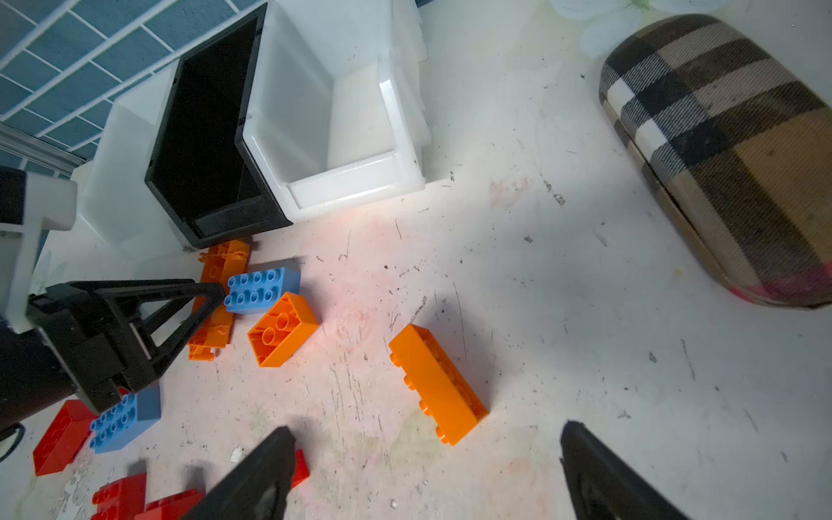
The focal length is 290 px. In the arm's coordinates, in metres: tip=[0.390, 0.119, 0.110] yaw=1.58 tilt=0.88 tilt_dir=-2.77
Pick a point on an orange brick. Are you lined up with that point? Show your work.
Orange brick: pixel (436, 382)
Where the gripper would land if lowered straight down: (472, 416)
Error right in the picture ≈ -0.019 m
Error up in the picture ≈ 0.015 m
Picture right, in the arm's axes = (cos(yaw), sin(yaw)) = (cos(1.58), sin(1.58)) = (-0.009, 1.000)
Picture up, in the arm's axes = (-sin(yaw), cos(yaw)) = (-1.000, -0.009)
Move = error right · picture right + error up · picture up = -0.019 · (-0.009, 1.000) + 0.015 · (-1.000, -0.009) = (-0.015, -0.019) m
New position = tip + move = (0.390, 0.119) + (-0.015, -0.019) = (0.375, 0.100) m
Distance to move = √((-0.015)² + (-0.019)²) = 0.024 m
Lined up (within 0.02 m)? 0.024 ≥ 0.02, so no
